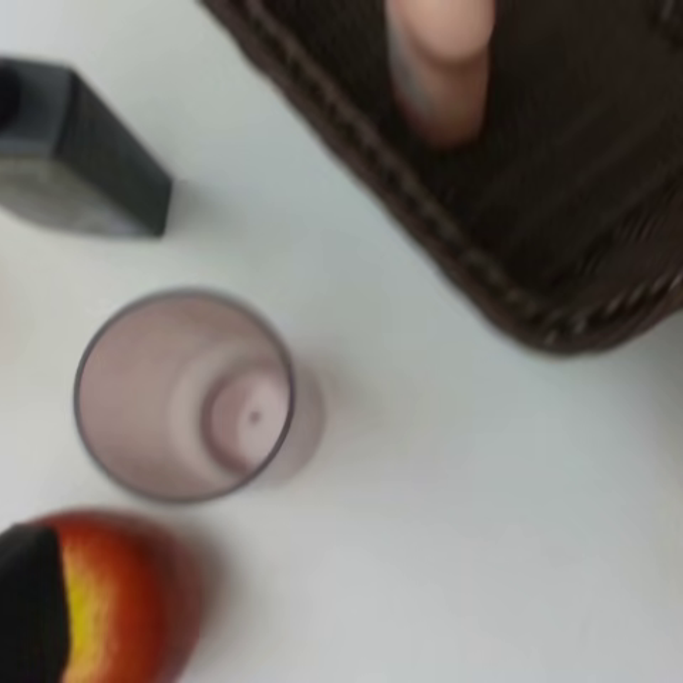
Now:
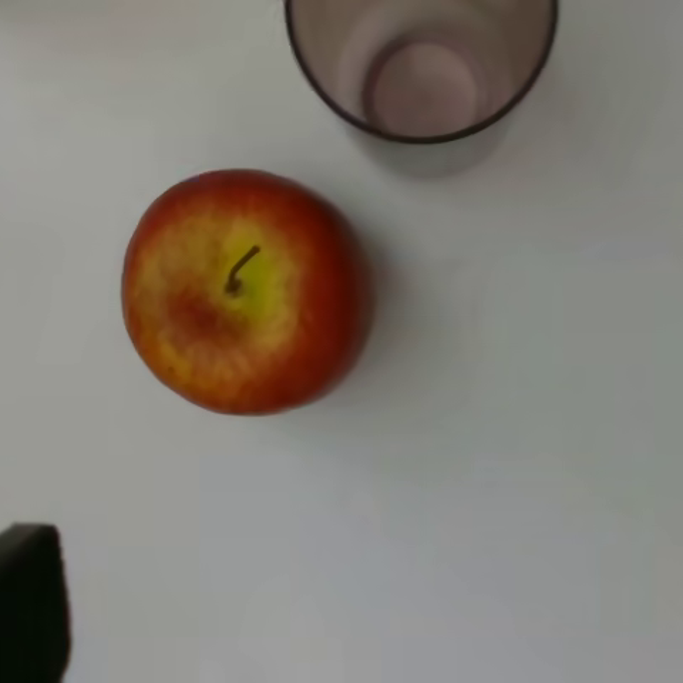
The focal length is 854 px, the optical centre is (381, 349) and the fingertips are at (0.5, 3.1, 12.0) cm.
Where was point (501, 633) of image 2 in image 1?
out of view
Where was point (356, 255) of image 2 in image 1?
[175, 582]
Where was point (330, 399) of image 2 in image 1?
out of view
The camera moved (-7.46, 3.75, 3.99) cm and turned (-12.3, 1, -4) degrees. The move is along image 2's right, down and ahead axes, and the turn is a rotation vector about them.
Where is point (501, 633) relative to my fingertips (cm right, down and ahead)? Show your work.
Match in image 1: out of view, so can't triangulate
Depth by eye ≈ 33.1 cm
Right of the camera = (x - centre x) * depth / focal length = (501 - 381) * 33.1 / 854 = 4.7 cm
Down from the camera = (y - centre y) * depth / focal length = (633 - 349) * 33.1 / 854 = 11.0 cm
From the fingertips = (right, down, depth) - fingertips = (4.7, 11.0, 33.1) - (0.5, 3.1, 12.0) = (4.2, 7.9, 21.1) cm
If I closed now, would that point be between the fingertips? no
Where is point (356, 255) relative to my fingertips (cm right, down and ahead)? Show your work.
Match in image 1: (175, 582)
Lens distortion: small
With the camera's turn undone = (175, 582) rotated by (12.3, -1, 4) degrees = (157, 379)
Shift in x = 157 - 356 = -199 px
Pixels from centre = 157 - 381 = -224 px
Depth = (focal length * move right - pixels from centre * move ahead) / shift = (854 * (-7.46) - (-224) * 3.99) / (-199) = (-6370.84 - (-893.76)) / (-199) = -5477.08 / (-199) = 27.5 cm
Right of the camera = (x - centre x) * depth / focal length = (356 - 381) * 27.5 / 854 = -0.8 cm
Down from the camera = (y - centre y) * depth / focal length = (255 - 349) * 27.5 / 854 = -3.0 cm
From the fingertips = (right, down, depth) - fingertips = (-0.8, -3.0, 27.5) - (0.5, 3.1, 12.0) = (-1.3, -6.1, 15.5) cm
If I closed now, would that point be between the fingertips? no
